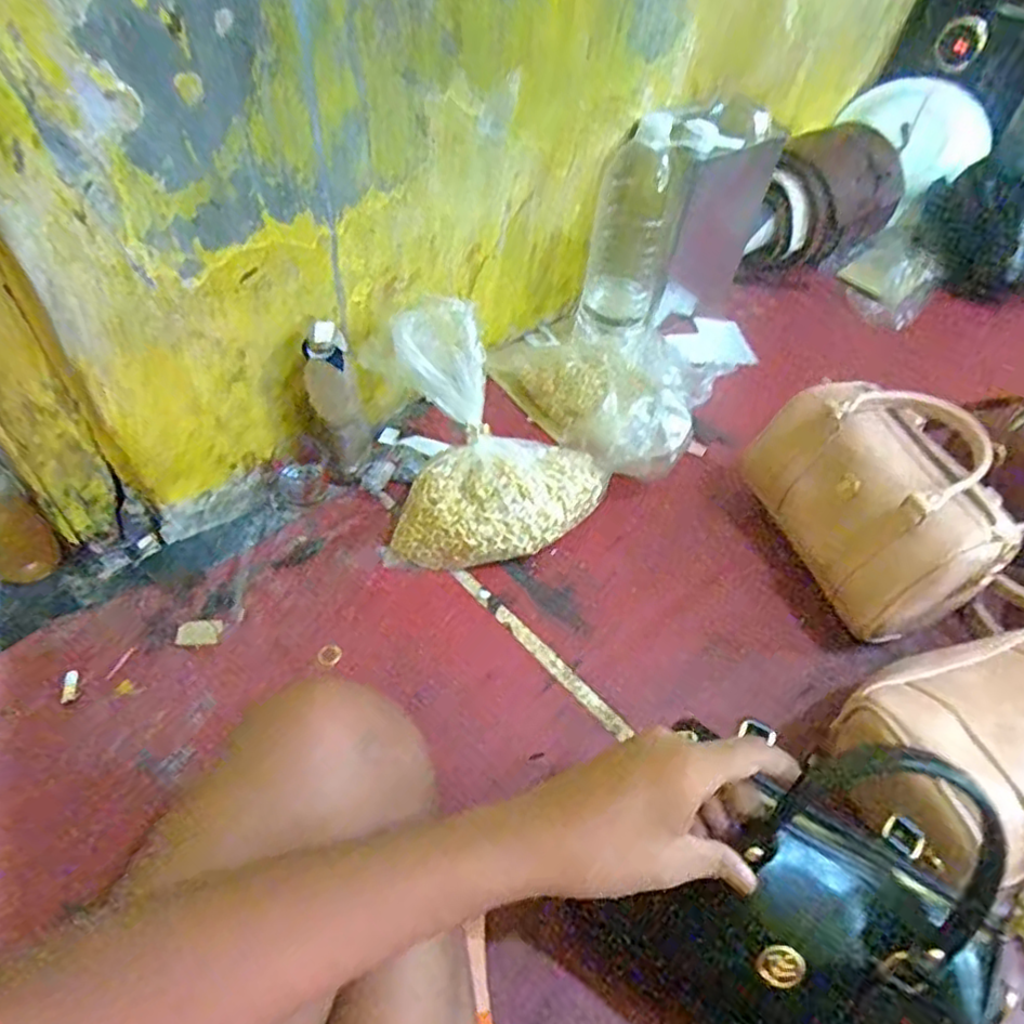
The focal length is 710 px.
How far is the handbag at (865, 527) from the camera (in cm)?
64.6
